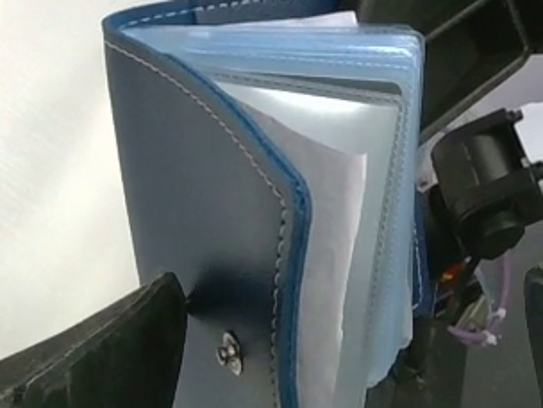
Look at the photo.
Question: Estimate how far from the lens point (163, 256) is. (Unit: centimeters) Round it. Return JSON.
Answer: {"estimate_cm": 16}

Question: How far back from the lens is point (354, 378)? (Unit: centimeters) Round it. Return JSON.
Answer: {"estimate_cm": 13}

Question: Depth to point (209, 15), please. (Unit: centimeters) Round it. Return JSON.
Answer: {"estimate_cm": 16}

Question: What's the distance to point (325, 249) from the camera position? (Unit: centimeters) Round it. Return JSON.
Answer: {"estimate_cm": 12}

